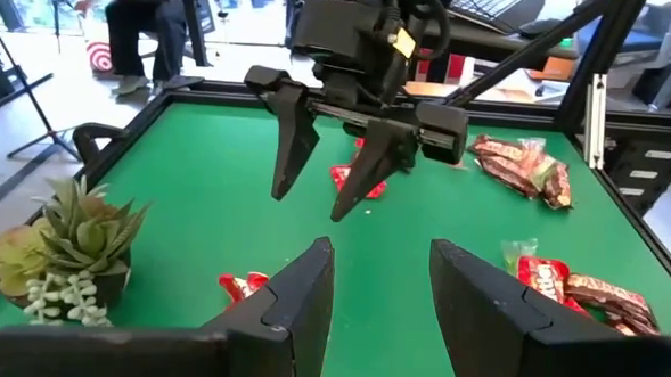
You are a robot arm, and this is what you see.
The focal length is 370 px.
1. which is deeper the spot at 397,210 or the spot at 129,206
the spot at 397,210
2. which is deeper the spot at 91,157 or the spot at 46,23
the spot at 46,23
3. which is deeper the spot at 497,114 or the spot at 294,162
the spot at 497,114
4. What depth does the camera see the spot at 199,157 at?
approx. 54.9cm
